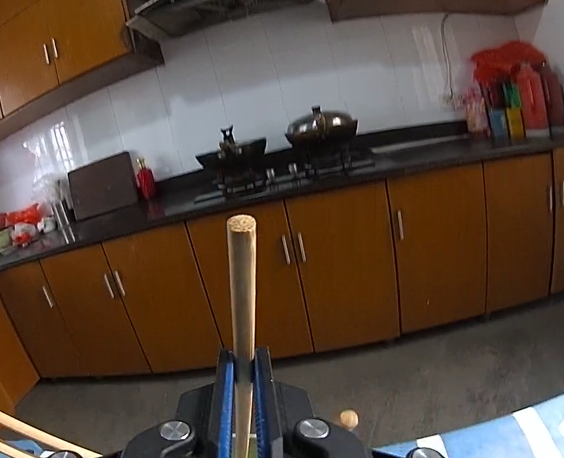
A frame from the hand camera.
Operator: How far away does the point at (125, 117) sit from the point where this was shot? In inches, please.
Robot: 70.4 in
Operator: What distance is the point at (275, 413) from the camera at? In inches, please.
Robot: 3.2 in
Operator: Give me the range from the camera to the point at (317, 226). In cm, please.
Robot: 133.5 cm
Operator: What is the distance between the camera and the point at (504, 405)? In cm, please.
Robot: 98.9 cm
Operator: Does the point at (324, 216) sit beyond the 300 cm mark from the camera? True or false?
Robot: false
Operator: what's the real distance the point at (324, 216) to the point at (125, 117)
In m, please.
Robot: 1.233 m
